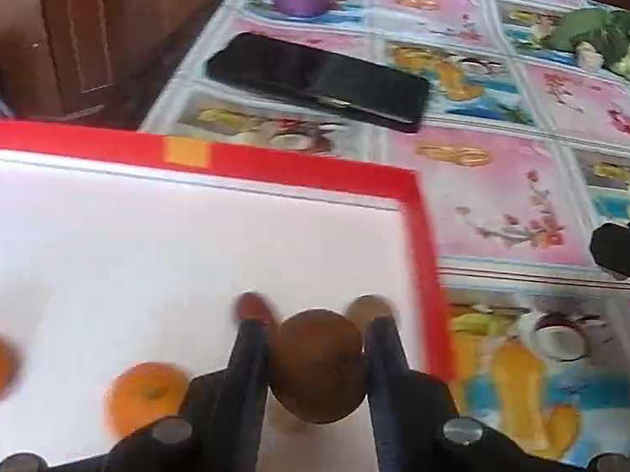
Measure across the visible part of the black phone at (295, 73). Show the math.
Actual span ≈ 17.2 cm
Edges: (214, 53), (427, 108)
Span in pixels = √((427 - 214)² + (108 - 53)²) = 220 px
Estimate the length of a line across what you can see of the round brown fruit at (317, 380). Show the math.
Actual span ≈ 2.9 cm
Edges: (317, 308), (317, 424)
Span in pixels = 424 - 308 = 116 px
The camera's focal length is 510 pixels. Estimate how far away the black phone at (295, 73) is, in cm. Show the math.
Distance from the camera = focal length × actual span / span in pixels = 510 × 17.2 / 220 = 39.9 cm
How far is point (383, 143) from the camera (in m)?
0.345
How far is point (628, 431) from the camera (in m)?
0.192
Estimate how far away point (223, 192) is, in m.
0.279
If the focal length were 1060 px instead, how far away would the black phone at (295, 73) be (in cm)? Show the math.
Distance from the camera = focal length × actual span / span in pixels = 1060 × 17.2 / 220 = 82.9 cm
